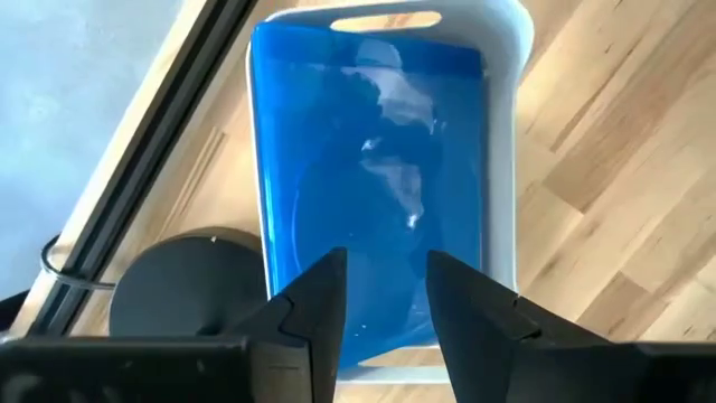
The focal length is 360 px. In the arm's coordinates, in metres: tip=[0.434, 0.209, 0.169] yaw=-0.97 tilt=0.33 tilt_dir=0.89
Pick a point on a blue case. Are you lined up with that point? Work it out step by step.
Blue case: pixel (371, 104)
Spot straight below the gripper: (395, 239)
Offset right in the image ~ -0.011 m
Offset up in the image ~ 0.063 m
Image right, in the arm's axes = (cos(yaw), sin(yaw)) = (cos(-0.97), sin(-0.97)) = (0.565, -0.825)
Image up, in the arm's axes = (-sin(yaw), cos(yaw)) = (0.825, 0.565)
Move = offset right * image right + offset up * image up = -0.011 * (0.565, -0.825) + 0.063 * (0.825, 0.565) = (0.046, 0.045) m
New position = tip + move = (0.434, 0.209) + (0.046, 0.045) = (0.480, 0.254) m
Distance to move = sqrt(0.046**2 + 0.045**2) = 0.064 m
Lined up (within 0.02 m)? 0.064 >= 0.02, so no
